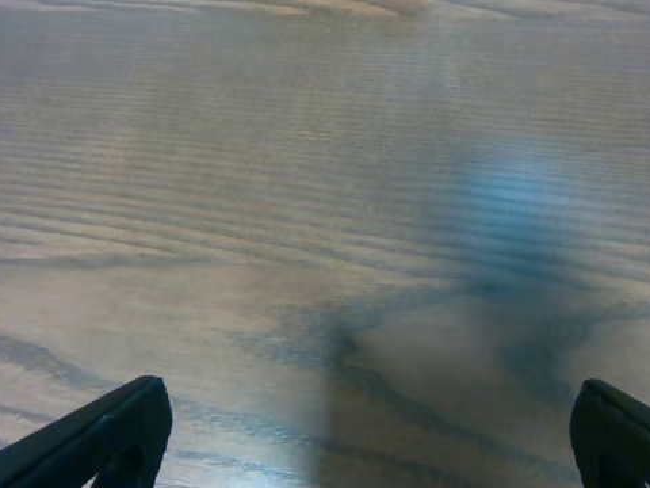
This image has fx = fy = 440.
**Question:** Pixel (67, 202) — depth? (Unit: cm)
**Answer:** 25.4 cm

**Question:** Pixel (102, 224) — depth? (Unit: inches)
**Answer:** 9.6 in

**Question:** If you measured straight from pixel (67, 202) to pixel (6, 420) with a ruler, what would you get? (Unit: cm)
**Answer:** 11.1 cm

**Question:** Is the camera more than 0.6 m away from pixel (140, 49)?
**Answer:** no

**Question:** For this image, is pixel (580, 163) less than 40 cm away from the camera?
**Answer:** yes

